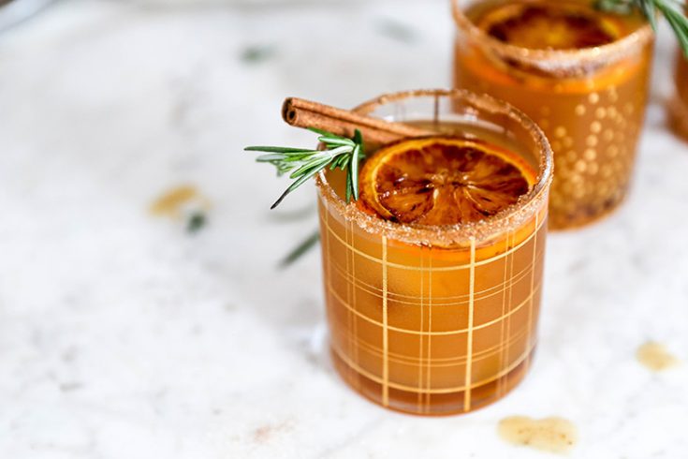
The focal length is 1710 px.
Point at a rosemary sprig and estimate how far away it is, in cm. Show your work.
Location: (316, 160)
Edges: (257, 161), (363, 156)
Size in pixels = √((363 - 257)² + (161 - 156)²) = 106 px
Real size ≈ 3.8 cm
Depth = focal length × real size / size in pixels = 1710 × 3.8 / 106 = 61.3 cm
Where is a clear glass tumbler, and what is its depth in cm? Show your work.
Location: (438, 275)
Edges: (410, 410), (475, 96)
Size in pixels = √((475 - 410)² + (410 - 96)²) = 321 px
Real size ≈ 11.7 cm
Depth = focal length × real size / size in pixels = 1710 × 11.7 / 321 = 62.3 cm
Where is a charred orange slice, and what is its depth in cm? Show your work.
Location: (442, 180)
Edges: (359, 185), (535, 176)
Size in pixels = √((535 - 359)² + (185 - 176)²) = 176 px
Real size ≈ 6.4 cm
Depth = focal length × real size / size in pixels = 1710 × 6.4 / 176 = 62.2 cm
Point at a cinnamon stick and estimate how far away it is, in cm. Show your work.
Location: (345, 122)
Edges: (282, 109), (430, 133)
Size in pixels = √((430 - 282)² + (133 - 109)²) = 150 px
Real size ≈ 5.5 cm
Depth = focal length × real size / size in pixels = 1710 × 5.5 / 150 = 62.7 cm
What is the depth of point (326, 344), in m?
0.677
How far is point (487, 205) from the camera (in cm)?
61.2
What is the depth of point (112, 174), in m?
0.760
